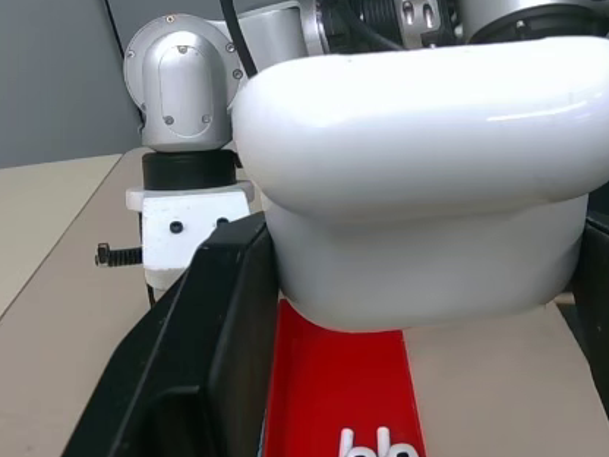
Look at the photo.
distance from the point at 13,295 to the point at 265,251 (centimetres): 42.8
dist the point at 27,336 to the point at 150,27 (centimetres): 24.1
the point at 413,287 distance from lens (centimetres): 8.8
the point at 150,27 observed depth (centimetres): 28.4
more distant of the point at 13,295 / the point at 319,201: point at 13,295
